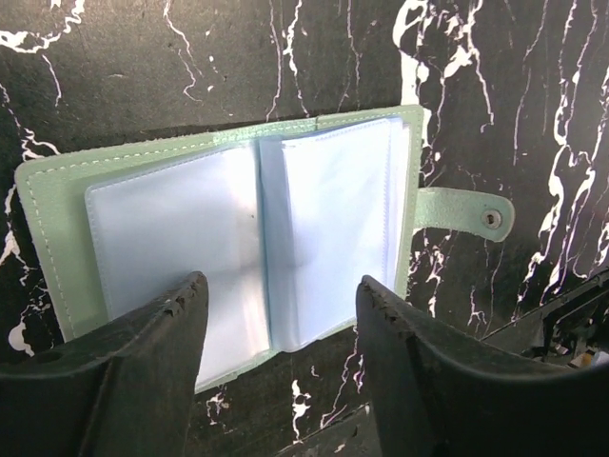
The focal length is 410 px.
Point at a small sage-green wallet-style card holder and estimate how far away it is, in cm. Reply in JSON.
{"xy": [284, 207], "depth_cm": 15.5}
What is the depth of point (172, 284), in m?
0.146
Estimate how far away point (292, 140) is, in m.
0.145
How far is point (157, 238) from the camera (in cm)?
13.8
